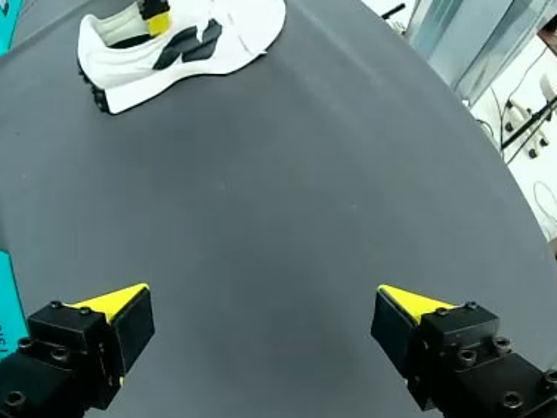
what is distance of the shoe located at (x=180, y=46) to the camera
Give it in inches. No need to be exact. 12
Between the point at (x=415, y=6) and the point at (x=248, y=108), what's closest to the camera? point at (x=248, y=108)
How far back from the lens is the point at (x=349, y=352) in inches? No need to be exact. 11
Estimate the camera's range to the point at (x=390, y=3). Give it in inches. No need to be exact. 67
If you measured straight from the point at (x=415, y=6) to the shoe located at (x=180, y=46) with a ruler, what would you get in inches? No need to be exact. 30
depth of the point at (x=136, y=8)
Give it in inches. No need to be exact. 11
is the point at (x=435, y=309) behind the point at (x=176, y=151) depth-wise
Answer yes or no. No
